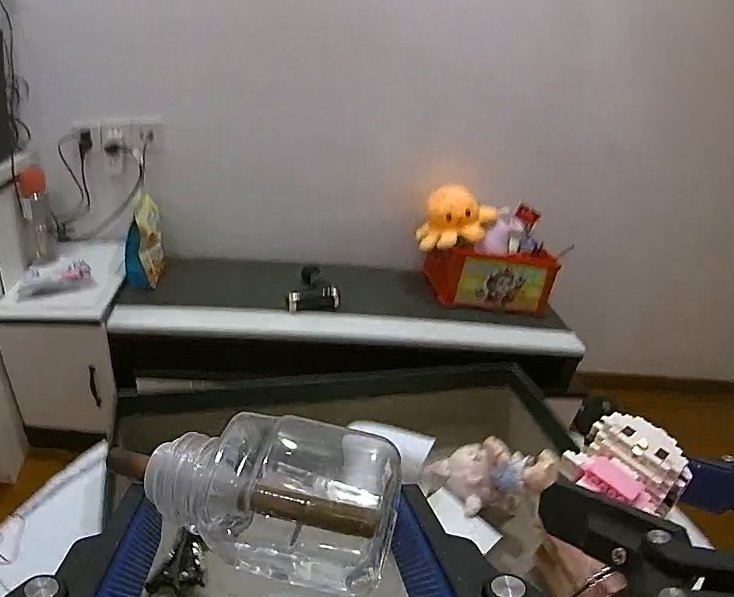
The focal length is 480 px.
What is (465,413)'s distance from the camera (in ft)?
1.123

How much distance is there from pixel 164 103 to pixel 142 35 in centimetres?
19.7

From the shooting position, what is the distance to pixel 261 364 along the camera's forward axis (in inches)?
40.51

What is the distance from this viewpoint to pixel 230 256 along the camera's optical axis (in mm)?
1300

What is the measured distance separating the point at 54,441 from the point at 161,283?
52.7 centimetres

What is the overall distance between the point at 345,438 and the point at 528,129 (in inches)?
53.80

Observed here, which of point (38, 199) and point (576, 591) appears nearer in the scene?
point (576, 591)

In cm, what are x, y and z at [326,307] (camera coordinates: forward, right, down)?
(110.8, -9.3, 2.1)

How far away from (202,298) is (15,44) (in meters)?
0.891

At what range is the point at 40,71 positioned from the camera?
0.946 m

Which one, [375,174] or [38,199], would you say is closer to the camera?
[38,199]

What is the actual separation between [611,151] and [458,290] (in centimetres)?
73.5

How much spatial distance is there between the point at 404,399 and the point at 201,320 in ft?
2.544

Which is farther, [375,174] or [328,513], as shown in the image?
[375,174]

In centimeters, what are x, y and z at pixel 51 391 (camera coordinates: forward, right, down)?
(96.3, -75.7, 20.8)

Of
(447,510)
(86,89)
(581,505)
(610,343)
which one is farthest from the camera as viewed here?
(610,343)

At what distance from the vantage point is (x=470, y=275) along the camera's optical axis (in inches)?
47.69

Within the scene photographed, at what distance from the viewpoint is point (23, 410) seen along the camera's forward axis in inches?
38.39

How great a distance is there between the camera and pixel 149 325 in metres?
0.949

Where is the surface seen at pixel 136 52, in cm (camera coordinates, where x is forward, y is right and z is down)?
(99.6, -53.3, -64.7)

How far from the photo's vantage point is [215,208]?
4.033ft

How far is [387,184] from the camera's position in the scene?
4.220 ft

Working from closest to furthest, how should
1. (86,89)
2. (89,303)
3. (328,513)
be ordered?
(328,513) → (89,303) → (86,89)
